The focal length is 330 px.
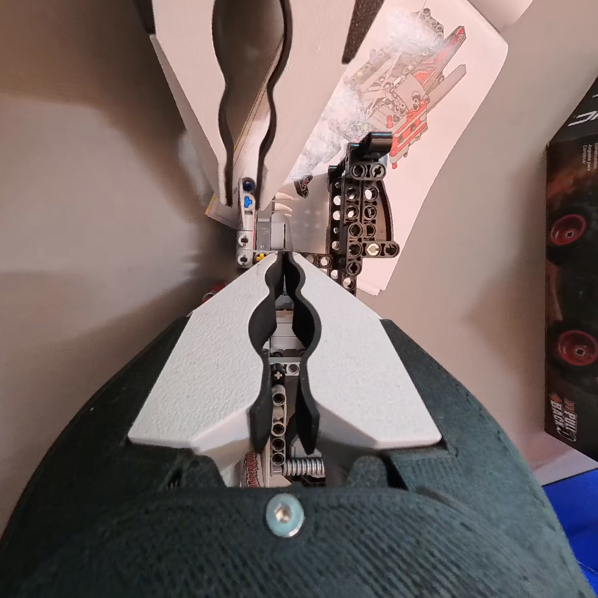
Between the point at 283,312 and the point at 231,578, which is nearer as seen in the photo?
the point at 231,578

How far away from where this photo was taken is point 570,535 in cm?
29.3

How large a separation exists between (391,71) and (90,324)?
0.756 feet

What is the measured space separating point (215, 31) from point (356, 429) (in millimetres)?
127

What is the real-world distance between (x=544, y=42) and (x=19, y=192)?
349mm

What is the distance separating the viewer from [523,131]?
24.8 cm

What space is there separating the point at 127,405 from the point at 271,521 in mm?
39

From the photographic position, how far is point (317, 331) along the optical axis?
3.61 inches

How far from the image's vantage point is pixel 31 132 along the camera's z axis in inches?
5.74

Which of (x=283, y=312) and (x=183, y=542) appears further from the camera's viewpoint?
(x=283, y=312)

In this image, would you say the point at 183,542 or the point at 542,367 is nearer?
the point at 183,542

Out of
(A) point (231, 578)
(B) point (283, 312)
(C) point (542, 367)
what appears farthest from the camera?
(C) point (542, 367)

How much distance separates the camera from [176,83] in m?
0.109

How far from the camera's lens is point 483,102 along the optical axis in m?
0.231

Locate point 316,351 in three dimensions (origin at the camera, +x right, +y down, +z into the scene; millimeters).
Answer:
(4, 13, 85)

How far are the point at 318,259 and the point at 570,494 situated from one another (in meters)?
0.375

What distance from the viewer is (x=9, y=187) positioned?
148mm

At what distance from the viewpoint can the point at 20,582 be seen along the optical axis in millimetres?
45

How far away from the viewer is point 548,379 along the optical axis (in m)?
0.314

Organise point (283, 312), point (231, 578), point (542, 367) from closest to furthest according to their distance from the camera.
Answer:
point (231, 578), point (283, 312), point (542, 367)

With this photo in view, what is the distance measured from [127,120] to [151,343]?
0.444ft

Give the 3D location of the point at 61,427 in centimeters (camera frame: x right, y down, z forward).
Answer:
(-13.3, 7.1, 18.0)

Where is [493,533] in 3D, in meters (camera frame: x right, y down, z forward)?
(0.029, 0.035, 0.053)
